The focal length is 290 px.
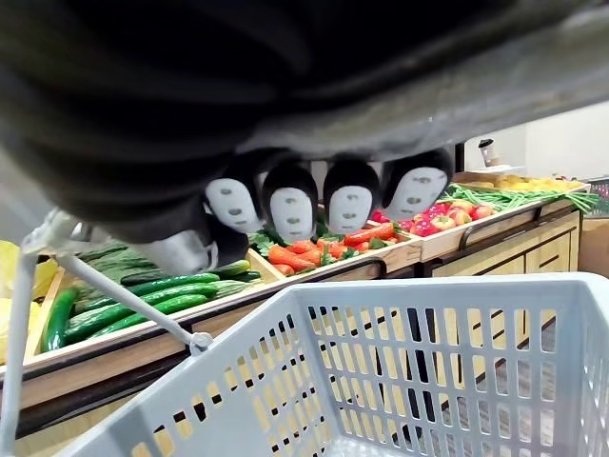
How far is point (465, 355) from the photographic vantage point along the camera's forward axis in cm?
24.1

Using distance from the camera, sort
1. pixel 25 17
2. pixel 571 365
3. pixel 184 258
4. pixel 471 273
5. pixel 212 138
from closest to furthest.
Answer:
pixel 25 17 < pixel 212 138 < pixel 184 258 < pixel 571 365 < pixel 471 273

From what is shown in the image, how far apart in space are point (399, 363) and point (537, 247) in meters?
0.98

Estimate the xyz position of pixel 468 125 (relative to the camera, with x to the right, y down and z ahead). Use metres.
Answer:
(0.036, -0.024, 0.060)

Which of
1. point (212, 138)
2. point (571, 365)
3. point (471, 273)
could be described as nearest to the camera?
point (212, 138)

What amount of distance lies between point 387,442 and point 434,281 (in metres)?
0.20

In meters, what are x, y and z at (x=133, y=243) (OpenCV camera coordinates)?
(-0.045, 0.001, 0.079)

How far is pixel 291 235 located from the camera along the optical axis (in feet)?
0.32

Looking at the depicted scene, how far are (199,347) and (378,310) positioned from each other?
0.625ft

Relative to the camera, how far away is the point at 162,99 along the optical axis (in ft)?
0.17

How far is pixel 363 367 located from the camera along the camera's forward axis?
12.44 inches

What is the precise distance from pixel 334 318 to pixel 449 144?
0.26 metres

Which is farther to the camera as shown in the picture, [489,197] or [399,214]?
[489,197]

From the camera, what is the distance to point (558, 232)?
1.00m

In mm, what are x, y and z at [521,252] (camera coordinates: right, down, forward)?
(731, 42, 931)

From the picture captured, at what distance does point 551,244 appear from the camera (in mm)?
997

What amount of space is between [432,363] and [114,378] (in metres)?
0.43

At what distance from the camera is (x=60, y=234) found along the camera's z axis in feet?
0.39

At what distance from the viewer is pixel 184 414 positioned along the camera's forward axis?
0.779 feet

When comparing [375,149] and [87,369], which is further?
[87,369]

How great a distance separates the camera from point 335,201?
8.5 cm

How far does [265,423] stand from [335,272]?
0.38m

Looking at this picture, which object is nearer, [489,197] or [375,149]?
[375,149]
